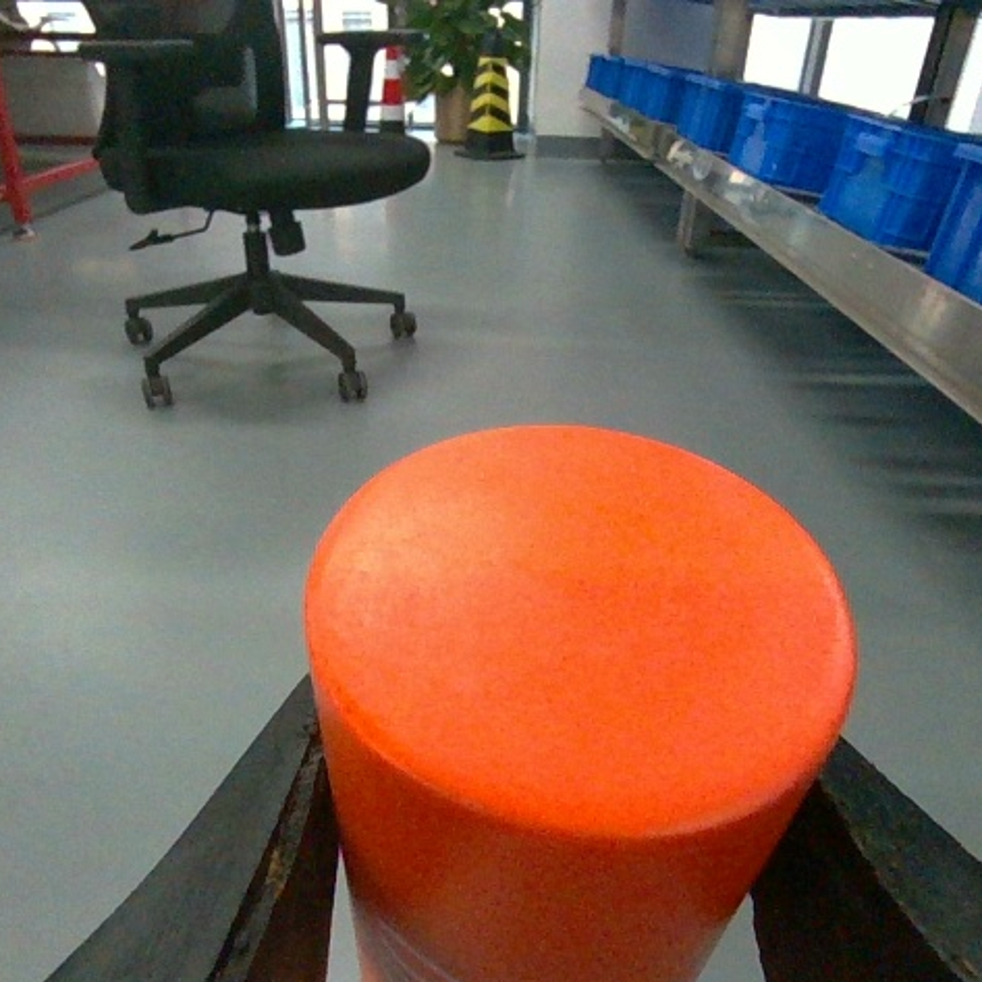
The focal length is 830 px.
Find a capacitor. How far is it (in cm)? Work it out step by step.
Position in the image: (582, 625)
Edge pixels: (316, 711), (848, 711)
Apparent size = 848 − 316 = 532 px
Actual size ≈ 4.0 cm
Depth = focal length × actual size ÷ apparent size = 830 × 4.0 ÷ 532 = 6.2 cm
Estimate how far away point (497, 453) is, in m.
0.075
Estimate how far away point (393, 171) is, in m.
1.507
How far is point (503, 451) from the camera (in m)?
0.075
